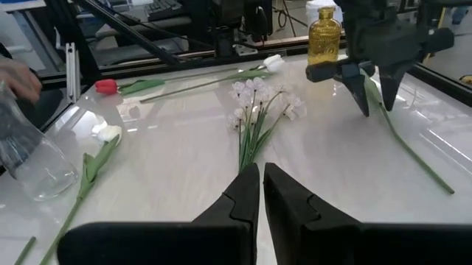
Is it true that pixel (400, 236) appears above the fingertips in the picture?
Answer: No.
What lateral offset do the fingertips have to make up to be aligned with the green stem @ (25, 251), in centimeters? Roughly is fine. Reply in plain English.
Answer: Seen from the wrist camera, the green stem @ (25, 251) is offset from the fingertips by 23 cm left.
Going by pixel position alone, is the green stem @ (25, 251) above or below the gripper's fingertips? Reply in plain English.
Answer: In the photo, the green stem @ (25, 251) is below the gripper's fingertips.
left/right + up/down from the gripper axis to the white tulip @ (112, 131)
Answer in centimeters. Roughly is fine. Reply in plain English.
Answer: The alignment correction needed for the white tulip @ (112, 131) in the gripper's own frame is 21 cm left and 7 cm down.
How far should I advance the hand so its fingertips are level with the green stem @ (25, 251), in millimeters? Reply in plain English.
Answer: Moving straight along its axis, the tool tip reaches the level of the green stem @ (25, 251) after 90 mm.
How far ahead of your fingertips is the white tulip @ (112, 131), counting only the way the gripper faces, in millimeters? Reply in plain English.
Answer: The gripper's remaining advance to be level with the white tulip @ (112, 131) is 257 mm.
